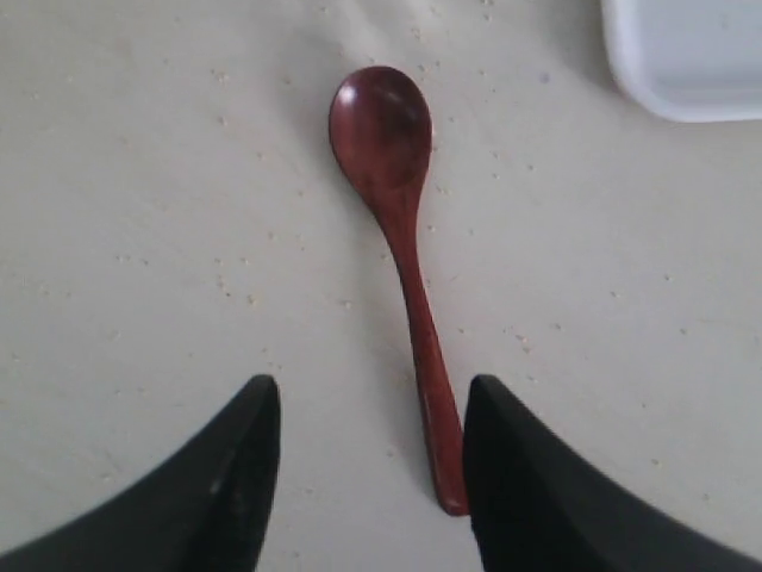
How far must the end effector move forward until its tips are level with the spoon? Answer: 14.6 cm
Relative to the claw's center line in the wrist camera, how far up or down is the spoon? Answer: 4.1 cm up
